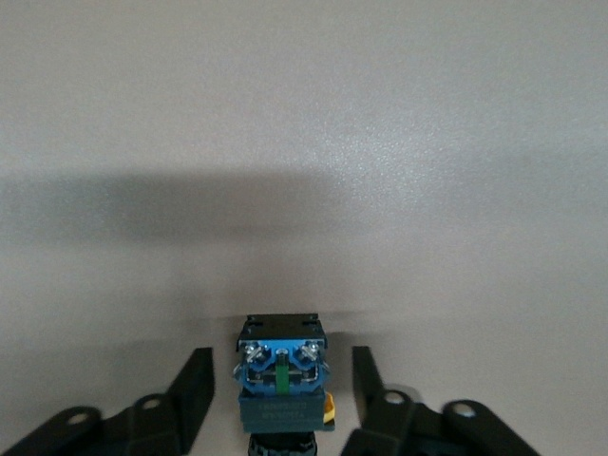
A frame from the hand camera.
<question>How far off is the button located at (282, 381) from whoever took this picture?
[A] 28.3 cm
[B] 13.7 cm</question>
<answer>[B]</answer>
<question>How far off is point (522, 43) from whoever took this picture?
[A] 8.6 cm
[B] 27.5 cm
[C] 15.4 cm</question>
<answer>[C]</answer>
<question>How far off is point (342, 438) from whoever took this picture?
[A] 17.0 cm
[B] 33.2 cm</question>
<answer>[A]</answer>
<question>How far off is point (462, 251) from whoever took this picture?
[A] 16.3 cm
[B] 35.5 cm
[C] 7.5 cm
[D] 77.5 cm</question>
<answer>[A]</answer>
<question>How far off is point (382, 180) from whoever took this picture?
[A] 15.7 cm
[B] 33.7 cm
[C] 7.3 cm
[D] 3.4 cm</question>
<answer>[A]</answer>
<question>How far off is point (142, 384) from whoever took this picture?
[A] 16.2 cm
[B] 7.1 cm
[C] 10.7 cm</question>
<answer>[A]</answer>
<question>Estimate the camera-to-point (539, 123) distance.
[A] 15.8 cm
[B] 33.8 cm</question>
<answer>[A]</answer>
